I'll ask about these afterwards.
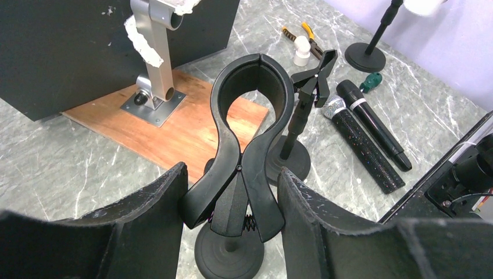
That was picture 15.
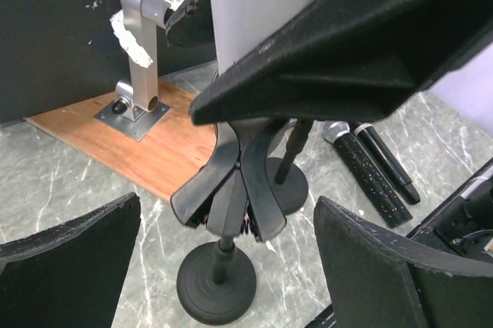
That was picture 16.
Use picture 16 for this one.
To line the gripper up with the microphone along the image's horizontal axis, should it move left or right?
Right
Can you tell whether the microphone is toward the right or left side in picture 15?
Right
